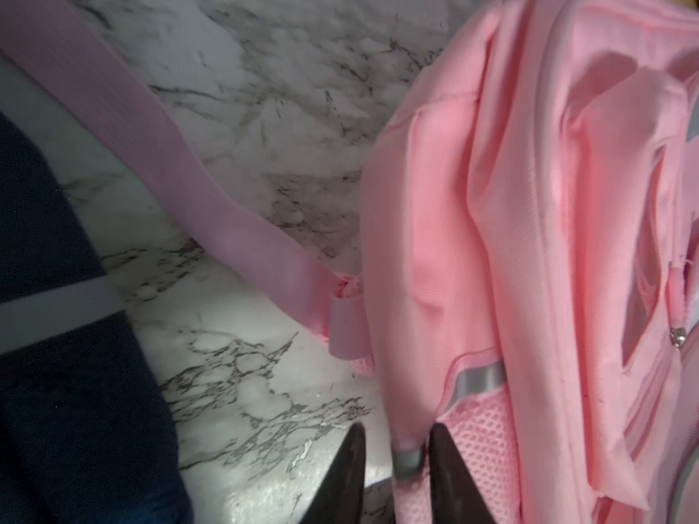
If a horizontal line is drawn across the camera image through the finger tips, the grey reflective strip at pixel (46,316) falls above it.
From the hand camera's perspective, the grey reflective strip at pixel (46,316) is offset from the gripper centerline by 4.4 centimetres up.
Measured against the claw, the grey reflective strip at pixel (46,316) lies left.
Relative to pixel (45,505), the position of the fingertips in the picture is higher.
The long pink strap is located 16.8 centimetres from the end effector's fingertips.
